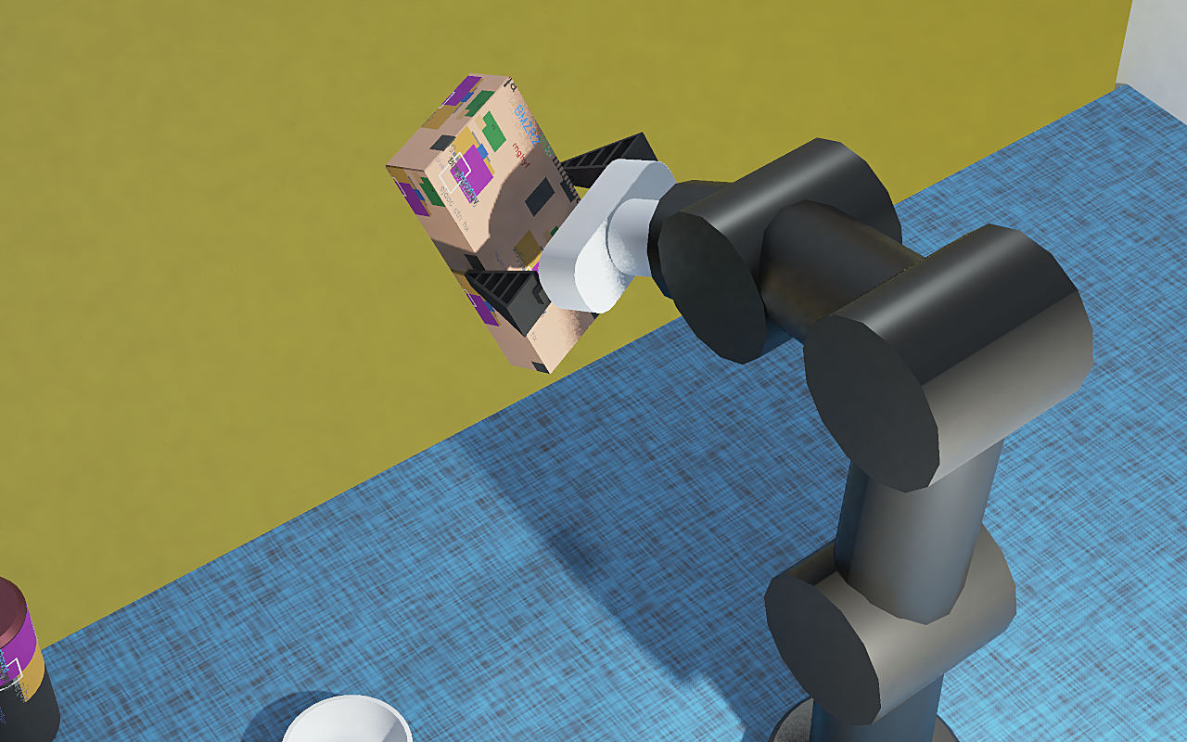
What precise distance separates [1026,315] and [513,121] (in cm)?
43.7

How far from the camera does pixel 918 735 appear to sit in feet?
4.181

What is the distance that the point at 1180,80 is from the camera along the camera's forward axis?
71.48 inches

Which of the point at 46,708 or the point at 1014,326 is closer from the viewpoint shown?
the point at 1014,326

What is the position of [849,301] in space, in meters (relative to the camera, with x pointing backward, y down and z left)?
(-1.070, -0.034, -0.126)

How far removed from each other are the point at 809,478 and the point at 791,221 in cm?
39.6

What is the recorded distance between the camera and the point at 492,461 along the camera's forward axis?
1.574 m

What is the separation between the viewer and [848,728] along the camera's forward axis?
1.268m

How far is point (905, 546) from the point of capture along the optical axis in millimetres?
1135

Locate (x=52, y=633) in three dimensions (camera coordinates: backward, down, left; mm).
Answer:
(-2349, 282, 582)

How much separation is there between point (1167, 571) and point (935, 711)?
30.1 centimetres

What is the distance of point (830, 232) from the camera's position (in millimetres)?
1168

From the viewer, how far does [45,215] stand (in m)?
2.821

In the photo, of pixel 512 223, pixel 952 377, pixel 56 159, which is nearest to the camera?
pixel 952 377

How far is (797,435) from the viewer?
1590 mm

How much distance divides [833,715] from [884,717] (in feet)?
0.111

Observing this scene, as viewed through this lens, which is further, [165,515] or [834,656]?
[165,515]
